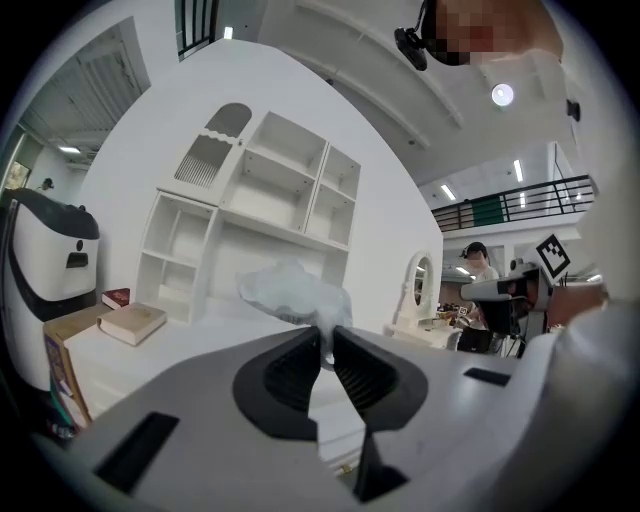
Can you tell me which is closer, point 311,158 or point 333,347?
point 333,347

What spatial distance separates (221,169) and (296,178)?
38.9cm

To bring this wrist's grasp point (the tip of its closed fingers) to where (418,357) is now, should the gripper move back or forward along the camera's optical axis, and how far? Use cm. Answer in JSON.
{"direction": "back", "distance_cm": 5.3}

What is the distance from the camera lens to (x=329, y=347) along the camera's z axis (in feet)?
0.325

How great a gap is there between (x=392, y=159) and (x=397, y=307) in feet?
5.509

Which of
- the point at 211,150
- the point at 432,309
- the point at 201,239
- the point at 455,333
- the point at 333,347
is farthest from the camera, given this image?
the point at 432,309

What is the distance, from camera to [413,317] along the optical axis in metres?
1.321

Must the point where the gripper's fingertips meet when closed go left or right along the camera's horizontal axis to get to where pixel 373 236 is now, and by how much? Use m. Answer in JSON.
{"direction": "right", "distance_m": 0.434}

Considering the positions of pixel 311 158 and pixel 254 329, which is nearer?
pixel 254 329

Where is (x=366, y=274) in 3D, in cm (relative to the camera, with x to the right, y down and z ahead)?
(36.4, 16.1, 121.8)

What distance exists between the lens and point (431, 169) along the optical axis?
4151mm

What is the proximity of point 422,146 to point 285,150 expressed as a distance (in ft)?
18.736

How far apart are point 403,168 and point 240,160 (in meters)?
1.859

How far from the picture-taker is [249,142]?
58.9cm

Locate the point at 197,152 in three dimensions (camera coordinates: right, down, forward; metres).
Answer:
(-0.545, -0.448, 0.468)

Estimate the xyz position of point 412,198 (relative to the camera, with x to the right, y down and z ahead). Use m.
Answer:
(1.113, -0.704, 1.647)

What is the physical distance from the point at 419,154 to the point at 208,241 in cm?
633.3

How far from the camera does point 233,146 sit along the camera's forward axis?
54.0cm

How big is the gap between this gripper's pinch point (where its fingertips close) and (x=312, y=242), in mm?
741

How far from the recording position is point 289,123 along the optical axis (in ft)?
2.316

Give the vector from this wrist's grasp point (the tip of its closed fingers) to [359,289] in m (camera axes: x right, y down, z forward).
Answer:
(0.289, 0.224, 1.069)

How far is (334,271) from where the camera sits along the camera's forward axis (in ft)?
3.082

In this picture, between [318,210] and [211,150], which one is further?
[318,210]

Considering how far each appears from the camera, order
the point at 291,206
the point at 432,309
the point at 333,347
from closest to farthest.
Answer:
the point at 333,347 < the point at 291,206 < the point at 432,309

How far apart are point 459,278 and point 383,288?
24.489 feet

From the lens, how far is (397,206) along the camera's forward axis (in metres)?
1.472

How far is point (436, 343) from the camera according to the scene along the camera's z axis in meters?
0.905
